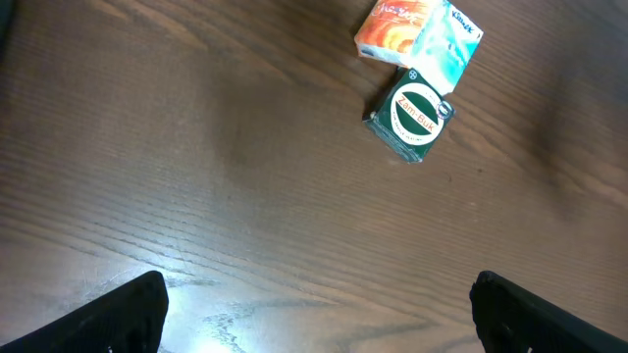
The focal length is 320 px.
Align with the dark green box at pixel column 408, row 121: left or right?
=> Right.
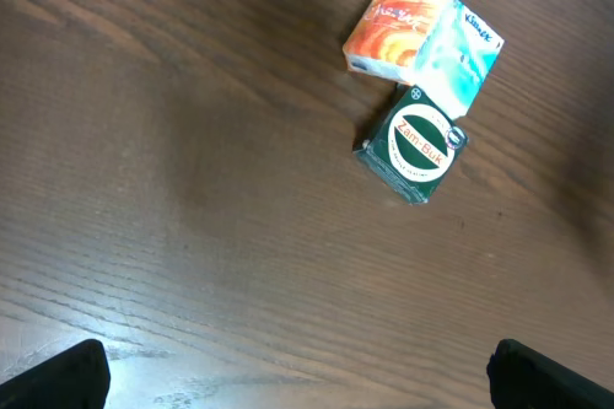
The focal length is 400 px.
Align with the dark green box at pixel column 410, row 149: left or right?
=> Right.
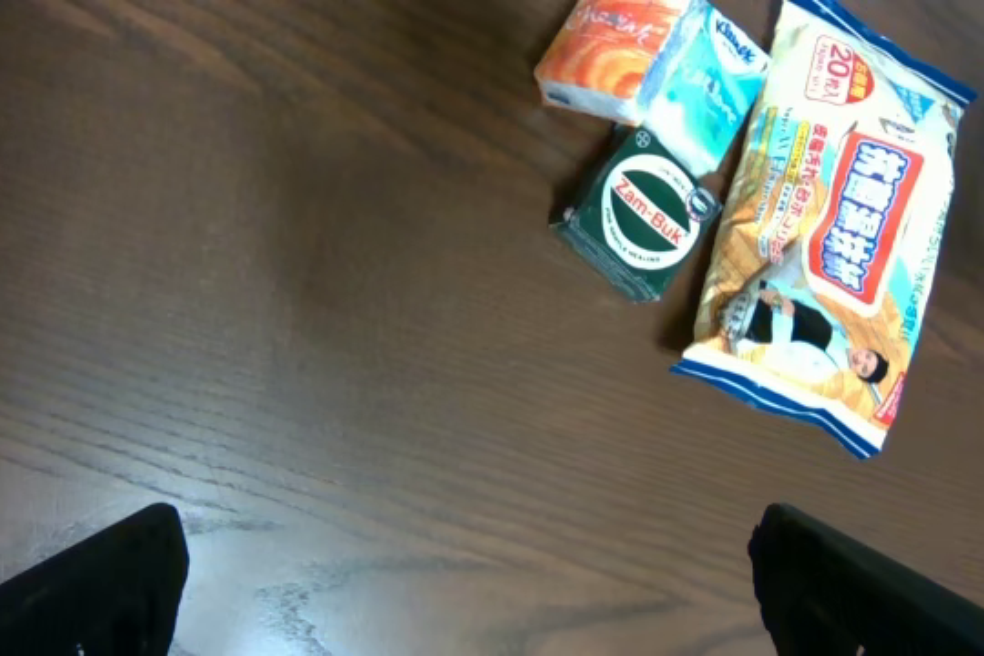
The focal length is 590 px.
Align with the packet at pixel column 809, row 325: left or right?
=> Right.
